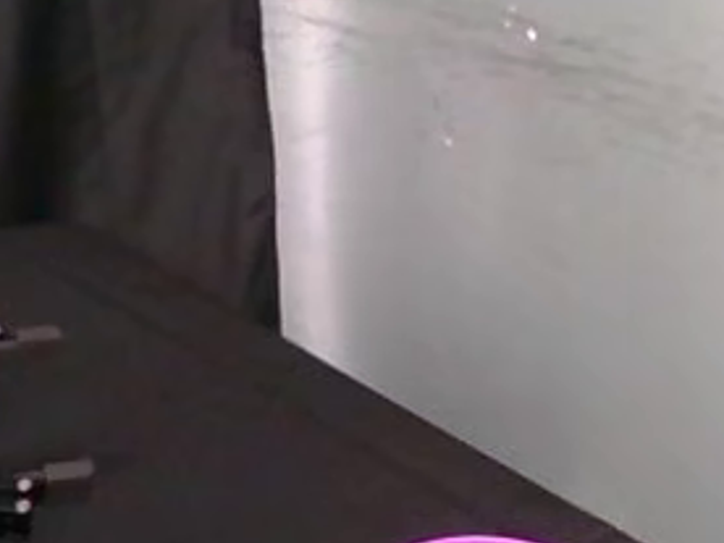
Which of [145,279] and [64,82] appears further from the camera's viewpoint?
[64,82]

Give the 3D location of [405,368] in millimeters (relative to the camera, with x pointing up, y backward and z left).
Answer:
(-106, -1125, -48)

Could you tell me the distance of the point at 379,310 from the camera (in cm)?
113.1

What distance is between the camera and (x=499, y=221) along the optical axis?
95.9 centimetres

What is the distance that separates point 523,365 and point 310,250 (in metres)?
0.316

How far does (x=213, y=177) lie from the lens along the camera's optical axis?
3.402 feet

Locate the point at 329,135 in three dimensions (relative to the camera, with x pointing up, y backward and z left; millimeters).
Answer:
(144, -1108, 34)

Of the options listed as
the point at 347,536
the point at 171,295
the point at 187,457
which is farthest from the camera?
the point at 171,295

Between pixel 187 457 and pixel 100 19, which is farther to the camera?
pixel 100 19

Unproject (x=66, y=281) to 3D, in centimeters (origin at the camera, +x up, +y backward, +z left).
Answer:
(-0.9, -82.4, 23.2)

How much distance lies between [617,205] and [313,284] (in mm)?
447

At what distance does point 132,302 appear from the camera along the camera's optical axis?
79.2cm

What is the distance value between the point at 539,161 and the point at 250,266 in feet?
1.086

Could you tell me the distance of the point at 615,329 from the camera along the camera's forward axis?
0.889m

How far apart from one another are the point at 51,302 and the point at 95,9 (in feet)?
0.980

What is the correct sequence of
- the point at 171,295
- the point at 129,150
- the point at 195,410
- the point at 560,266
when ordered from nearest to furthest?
the point at 195,410, the point at 171,295, the point at 560,266, the point at 129,150

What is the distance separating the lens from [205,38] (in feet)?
3.259

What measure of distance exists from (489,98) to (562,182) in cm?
10.6

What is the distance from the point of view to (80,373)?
0.686 meters

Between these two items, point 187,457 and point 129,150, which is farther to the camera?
point 129,150

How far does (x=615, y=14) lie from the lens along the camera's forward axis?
2.663 feet

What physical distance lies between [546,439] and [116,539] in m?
0.553

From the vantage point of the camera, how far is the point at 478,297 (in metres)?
1.007
